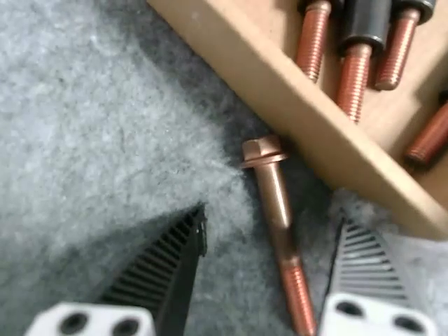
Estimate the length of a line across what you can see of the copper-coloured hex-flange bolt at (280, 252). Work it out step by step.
Physical size ≈ 6.4 cm
Edge pixels: (260, 138), (292, 319)
Size in pixels = sqrt((292 - 260)^2 + (319 - 138)^2) = 184 px
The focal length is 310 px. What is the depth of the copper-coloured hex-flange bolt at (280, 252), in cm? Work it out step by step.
Distance from the camera = focal length * physical size / size in pixels = 310 * 6.4 / 184 = 10.8 cm
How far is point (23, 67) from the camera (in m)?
0.112
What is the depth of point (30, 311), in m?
0.105
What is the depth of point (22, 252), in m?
0.107
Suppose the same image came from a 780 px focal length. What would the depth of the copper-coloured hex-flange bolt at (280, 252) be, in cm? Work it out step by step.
Distance from the camera = focal length * physical size / size in pixels = 780 * 6.4 / 184 = 27.1 cm
